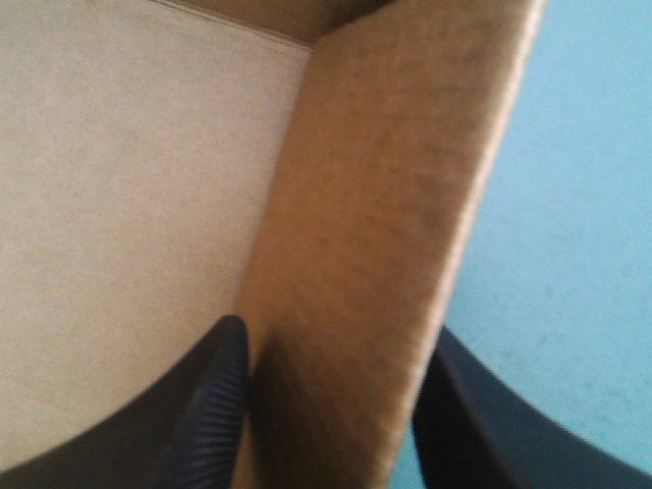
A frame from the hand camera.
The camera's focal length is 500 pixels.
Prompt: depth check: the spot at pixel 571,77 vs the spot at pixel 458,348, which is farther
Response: the spot at pixel 571,77

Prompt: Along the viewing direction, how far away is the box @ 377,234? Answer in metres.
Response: 0.094 m

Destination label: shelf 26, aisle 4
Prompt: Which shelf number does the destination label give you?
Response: Shelf 26

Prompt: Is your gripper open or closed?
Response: It is open, with a brown cardboard piece between its two dark fingers.

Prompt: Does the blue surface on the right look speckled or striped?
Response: Speckled

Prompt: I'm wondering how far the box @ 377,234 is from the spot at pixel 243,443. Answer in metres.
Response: 0.074 m

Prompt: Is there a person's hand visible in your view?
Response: No, there is no person's hand in view.

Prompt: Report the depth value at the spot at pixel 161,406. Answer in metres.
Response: 0.079 m

